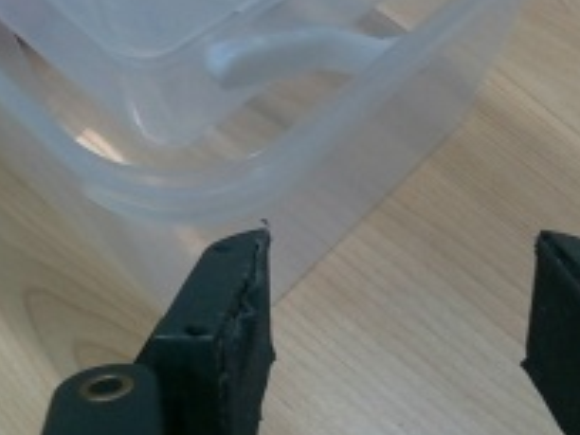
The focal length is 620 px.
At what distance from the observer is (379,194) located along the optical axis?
24.8cm

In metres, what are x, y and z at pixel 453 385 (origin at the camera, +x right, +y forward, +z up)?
(0.059, 0.216, -0.061)

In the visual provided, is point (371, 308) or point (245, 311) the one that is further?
point (371, 308)

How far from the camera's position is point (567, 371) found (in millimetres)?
86

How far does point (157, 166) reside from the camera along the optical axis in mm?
257

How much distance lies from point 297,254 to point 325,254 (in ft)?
0.064

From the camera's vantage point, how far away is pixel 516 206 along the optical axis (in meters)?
0.255

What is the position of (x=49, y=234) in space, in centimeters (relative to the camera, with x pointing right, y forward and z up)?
(-8.9, 23.9, -0.7)

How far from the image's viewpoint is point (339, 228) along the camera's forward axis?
9.38 inches

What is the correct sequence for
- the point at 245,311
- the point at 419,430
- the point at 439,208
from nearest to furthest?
the point at 245,311 → the point at 419,430 → the point at 439,208

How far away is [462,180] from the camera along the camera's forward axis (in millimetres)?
260

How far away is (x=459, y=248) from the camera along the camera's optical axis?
9.60 inches

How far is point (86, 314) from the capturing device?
0.225 m

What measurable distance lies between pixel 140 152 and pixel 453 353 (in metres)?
0.148

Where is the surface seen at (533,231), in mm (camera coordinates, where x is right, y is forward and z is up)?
(102, 249, -6)

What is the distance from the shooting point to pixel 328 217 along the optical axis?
8.96 inches

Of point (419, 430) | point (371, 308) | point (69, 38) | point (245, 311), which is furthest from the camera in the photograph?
point (69, 38)

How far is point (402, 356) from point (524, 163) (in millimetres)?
108

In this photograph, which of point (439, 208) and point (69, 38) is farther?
point (69, 38)

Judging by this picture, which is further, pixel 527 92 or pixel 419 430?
pixel 527 92

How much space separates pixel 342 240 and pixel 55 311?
0.108 m

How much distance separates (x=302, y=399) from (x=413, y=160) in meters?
0.109

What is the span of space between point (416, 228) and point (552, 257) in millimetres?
156
